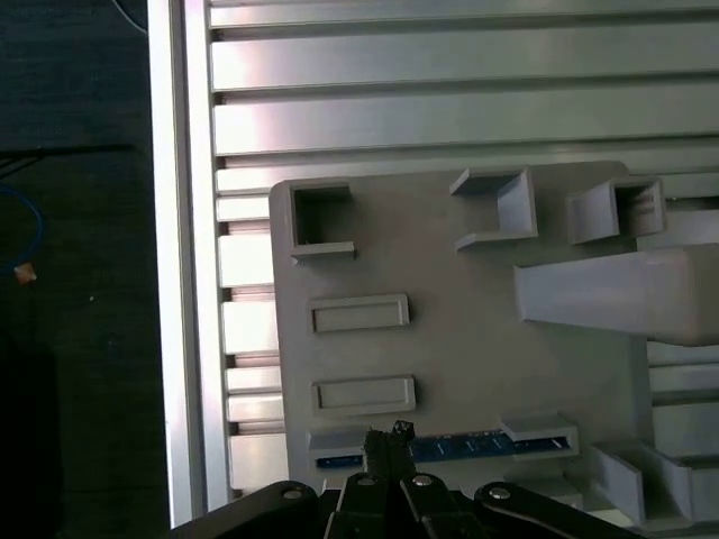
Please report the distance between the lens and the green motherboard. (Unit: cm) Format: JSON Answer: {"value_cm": null}
What is the depth value of the spot at pixel column 116, row 398 in cm? Format: JSON Answer: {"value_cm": 106.6}
depth from camera for the ram
(Unit: cm) Format: JSON Answer: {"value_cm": 24.3}
Distance of the tray at column 449, row 338 from the lens in cm? Format: JSON Answer: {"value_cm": 26.0}
What distance separates the spot at pixel column 515, row 42 from the camera in cm? Format: JSON Answer: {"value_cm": 27.2}
